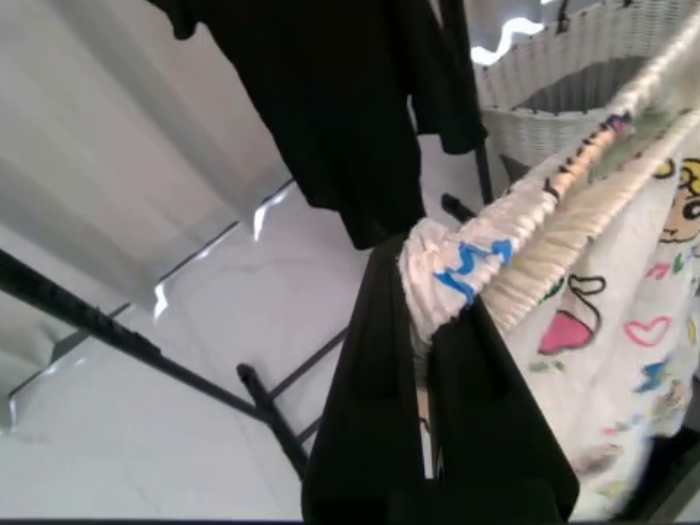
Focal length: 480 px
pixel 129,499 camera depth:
116.9 centimeters
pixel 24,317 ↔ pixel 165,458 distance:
62.5 centimeters
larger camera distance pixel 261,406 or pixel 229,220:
pixel 229,220
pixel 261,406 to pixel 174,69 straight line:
87.8 centimeters
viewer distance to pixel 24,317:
140.4 centimeters
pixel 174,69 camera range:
122.1 centimeters
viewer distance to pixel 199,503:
110.8 centimeters
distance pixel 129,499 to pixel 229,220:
82.4 centimeters
